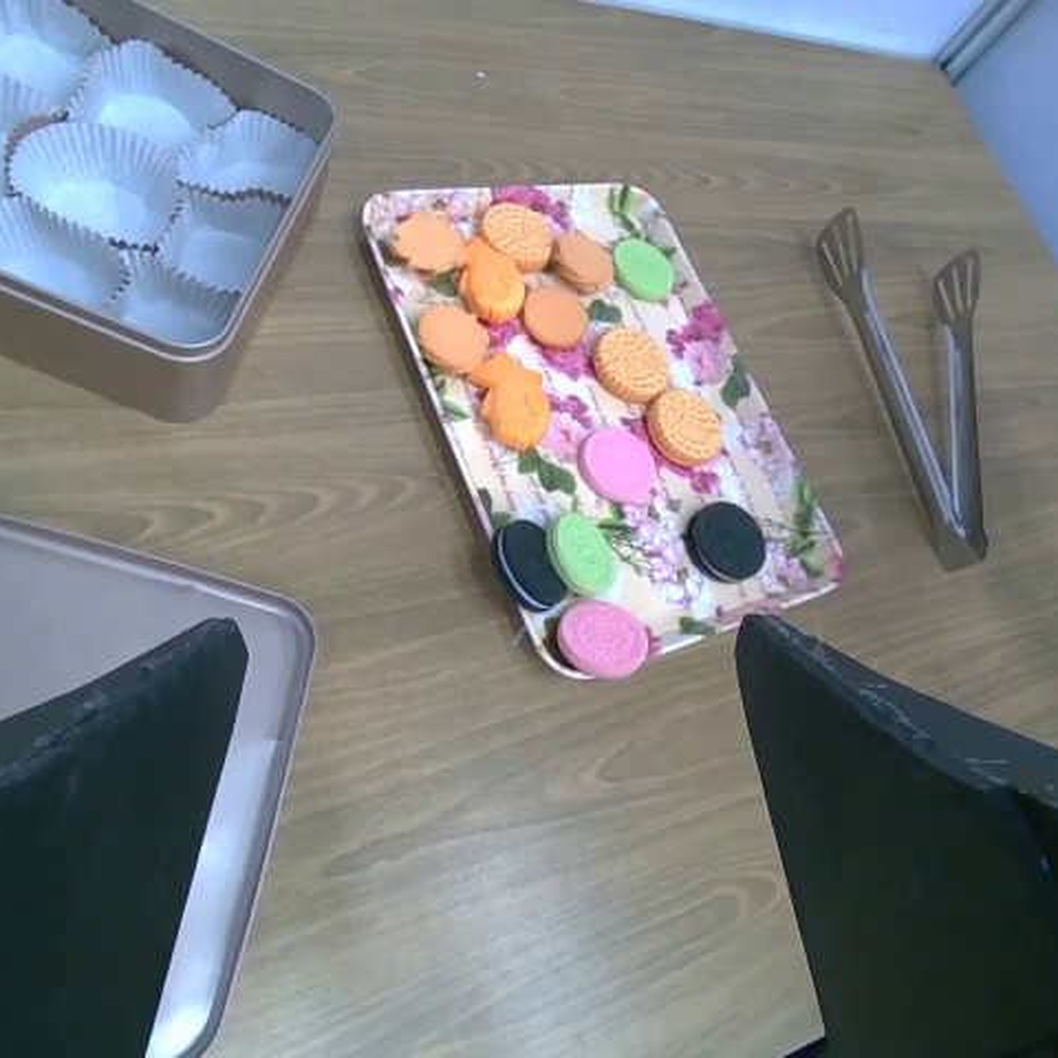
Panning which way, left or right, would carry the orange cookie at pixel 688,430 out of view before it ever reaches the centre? left
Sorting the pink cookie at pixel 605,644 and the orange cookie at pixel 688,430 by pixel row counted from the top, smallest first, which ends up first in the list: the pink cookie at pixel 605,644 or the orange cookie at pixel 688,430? the orange cookie
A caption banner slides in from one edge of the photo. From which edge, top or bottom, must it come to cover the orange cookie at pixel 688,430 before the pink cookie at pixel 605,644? top
